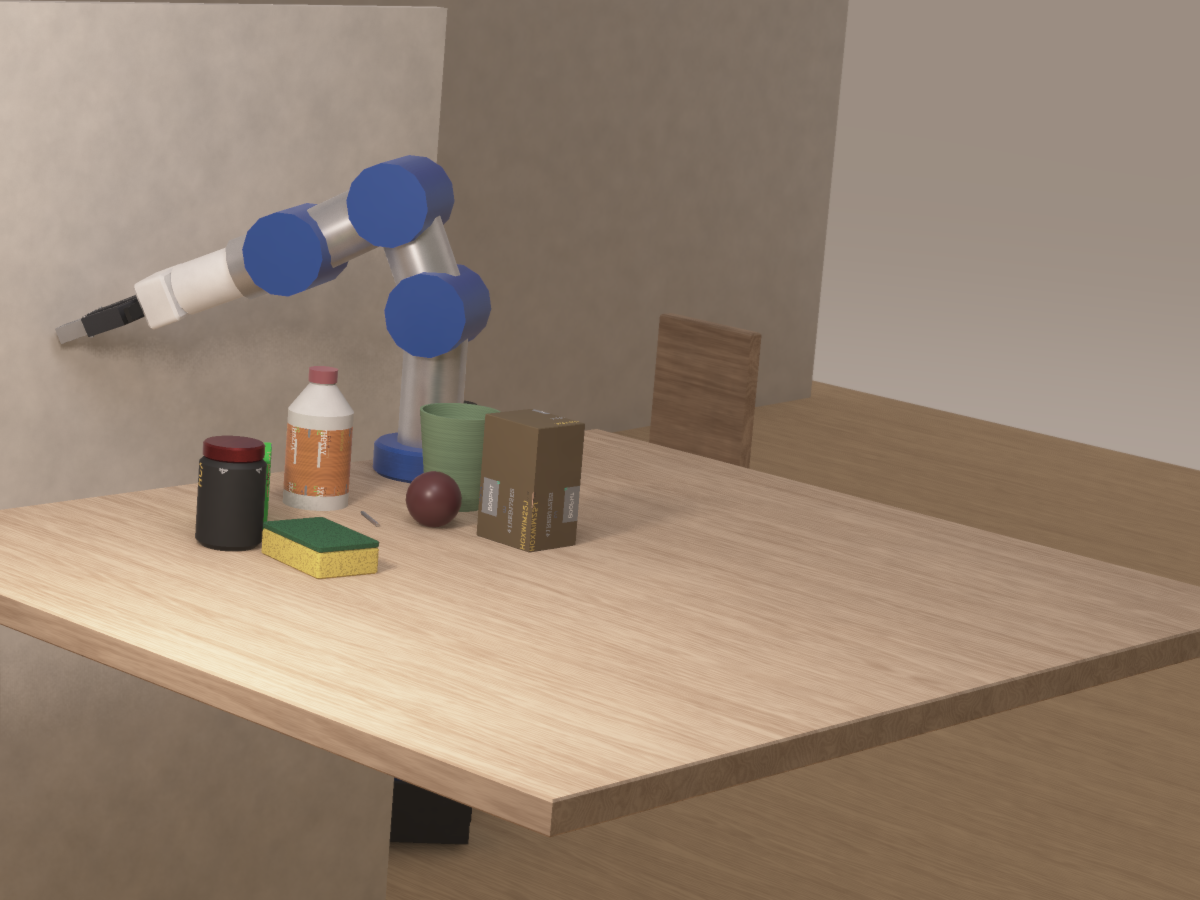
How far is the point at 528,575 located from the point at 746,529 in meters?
0.348

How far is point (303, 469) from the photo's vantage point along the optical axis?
308.4 centimetres

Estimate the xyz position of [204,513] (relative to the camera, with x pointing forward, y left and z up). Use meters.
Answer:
(2.892, 0.379, -0.061)

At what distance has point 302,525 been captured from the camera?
113.73 inches

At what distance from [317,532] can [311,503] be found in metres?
0.226

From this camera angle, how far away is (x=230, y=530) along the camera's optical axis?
9.470ft

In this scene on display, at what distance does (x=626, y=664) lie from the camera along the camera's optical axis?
103.17 inches

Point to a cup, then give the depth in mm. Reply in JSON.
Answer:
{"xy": [455, 445], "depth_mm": 3113}

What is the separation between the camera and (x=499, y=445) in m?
3.004

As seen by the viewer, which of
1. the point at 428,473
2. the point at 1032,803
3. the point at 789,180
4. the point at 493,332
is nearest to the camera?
the point at 428,473

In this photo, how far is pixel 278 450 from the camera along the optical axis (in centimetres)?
368.0

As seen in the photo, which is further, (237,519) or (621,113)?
(621,113)

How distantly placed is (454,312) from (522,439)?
279 millimetres

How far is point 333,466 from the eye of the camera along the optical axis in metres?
3.087

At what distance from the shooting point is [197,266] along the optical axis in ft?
10.804

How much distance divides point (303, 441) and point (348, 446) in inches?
1.92

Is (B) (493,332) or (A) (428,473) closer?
(A) (428,473)

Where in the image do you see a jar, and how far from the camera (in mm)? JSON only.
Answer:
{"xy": [231, 493], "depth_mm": 2879}

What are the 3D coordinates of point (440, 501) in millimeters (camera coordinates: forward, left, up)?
(3031, 160, -52)
